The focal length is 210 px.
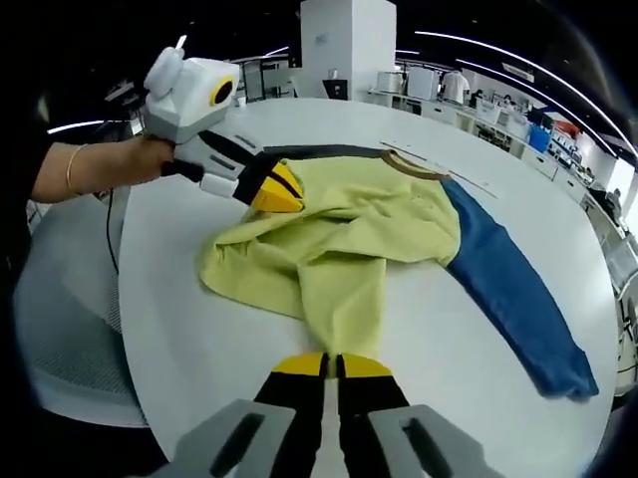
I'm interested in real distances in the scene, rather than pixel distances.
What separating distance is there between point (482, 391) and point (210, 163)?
0.284 meters

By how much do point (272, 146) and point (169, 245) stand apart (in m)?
0.319

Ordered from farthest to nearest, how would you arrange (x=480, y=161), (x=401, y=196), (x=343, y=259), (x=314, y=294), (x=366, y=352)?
(x=480, y=161) → (x=401, y=196) → (x=343, y=259) → (x=314, y=294) → (x=366, y=352)

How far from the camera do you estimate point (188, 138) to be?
125 millimetres

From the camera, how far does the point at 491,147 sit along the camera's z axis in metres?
0.546

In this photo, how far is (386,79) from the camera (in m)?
1.737

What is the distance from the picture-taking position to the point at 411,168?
321 millimetres

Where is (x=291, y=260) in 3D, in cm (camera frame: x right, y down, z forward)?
(-3.3, 0.5, 18.1)

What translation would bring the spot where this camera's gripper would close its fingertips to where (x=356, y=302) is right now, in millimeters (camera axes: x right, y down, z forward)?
(7, -24, 9)

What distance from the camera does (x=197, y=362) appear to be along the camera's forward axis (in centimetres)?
12.7

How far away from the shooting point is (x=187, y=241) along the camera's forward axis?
21.9 centimetres

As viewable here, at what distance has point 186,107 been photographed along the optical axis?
0.328ft

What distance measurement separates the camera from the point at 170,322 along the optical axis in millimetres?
148

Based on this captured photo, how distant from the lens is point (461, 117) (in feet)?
5.160

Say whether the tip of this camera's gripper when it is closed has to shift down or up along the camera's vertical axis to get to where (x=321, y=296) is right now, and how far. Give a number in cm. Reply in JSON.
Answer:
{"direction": "up", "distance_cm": 2.6}

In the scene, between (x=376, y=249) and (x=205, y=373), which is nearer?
(x=205, y=373)

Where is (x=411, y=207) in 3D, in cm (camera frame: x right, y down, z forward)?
(10.1, -5.9, 24.1)

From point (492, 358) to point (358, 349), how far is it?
0.407ft

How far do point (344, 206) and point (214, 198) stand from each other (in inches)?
8.05

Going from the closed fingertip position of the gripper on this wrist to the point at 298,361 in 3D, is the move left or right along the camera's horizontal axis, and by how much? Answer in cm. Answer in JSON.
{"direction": "left", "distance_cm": 2.7}

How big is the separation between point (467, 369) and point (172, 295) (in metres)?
0.275

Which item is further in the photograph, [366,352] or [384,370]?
[366,352]

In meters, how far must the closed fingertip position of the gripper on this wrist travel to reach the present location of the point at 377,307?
0.030

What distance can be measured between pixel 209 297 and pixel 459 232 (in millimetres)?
275

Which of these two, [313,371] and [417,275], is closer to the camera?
[313,371]

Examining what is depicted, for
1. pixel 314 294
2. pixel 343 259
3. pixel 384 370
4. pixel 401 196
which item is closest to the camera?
pixel 384 370

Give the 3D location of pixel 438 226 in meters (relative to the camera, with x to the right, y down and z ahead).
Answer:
(0.117, -0.031, 0.205)
